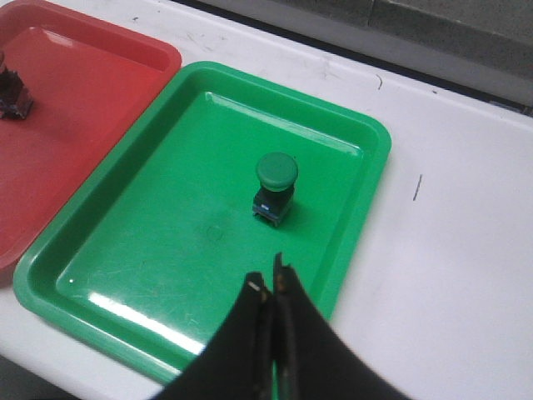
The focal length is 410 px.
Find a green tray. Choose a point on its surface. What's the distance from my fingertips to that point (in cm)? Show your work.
Where the fingertips would meet: pixel (274, 302), depth ≈ 11.7 cm
Green tray: pixel (166, 242), depth ≈ 39.4 cm
Forward = object depth - fingertip depth = 39.4 - 11.7 = 27.7 cm
Right of the fingertips ≈ -9.6 cm
Down from the fingertips ≈ 1.8 cm
Distance = √(forward² + right² + down²) = √(27.7² + (-9.6)² + 1.8²) = 29.4 cm
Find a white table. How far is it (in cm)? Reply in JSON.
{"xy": [450, 250], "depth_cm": 40.8}
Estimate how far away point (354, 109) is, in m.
0.506
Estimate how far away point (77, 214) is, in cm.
37.8
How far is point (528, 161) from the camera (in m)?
0.476
